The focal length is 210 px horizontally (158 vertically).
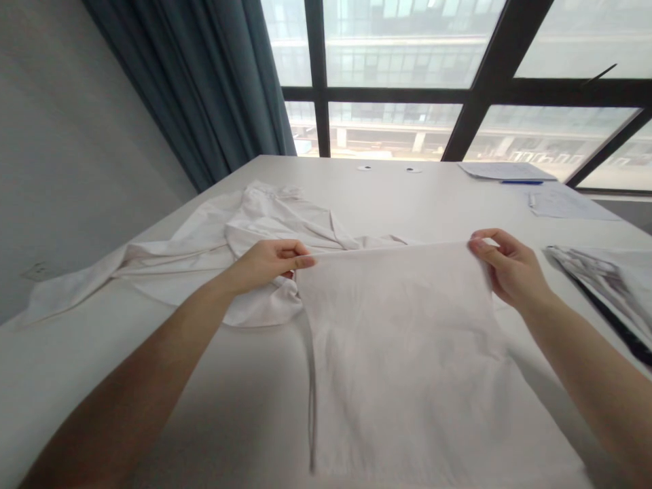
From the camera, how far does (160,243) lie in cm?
48.2

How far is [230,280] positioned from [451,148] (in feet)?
4.830

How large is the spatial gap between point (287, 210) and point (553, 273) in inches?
24.51

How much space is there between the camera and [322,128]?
1.230 metres

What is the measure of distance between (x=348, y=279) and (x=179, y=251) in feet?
1.247

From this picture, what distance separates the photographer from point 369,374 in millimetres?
245

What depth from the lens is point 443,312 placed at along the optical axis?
248mm

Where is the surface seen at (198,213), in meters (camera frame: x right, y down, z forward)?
(-0.320, -0.106, 0.571)

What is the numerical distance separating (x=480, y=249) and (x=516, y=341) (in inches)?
7.20

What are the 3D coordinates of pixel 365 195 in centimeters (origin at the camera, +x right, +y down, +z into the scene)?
(12.5, -20.3, 65.3)

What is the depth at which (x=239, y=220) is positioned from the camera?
0.527 metres

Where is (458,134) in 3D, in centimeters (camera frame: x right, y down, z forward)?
(72.7, -80.1, 109.3)

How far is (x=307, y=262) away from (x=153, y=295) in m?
0.288

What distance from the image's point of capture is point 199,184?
4.531ft

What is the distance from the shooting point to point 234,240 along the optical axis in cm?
46.0

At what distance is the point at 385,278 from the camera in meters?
0.260

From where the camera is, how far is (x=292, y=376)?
0.902ft
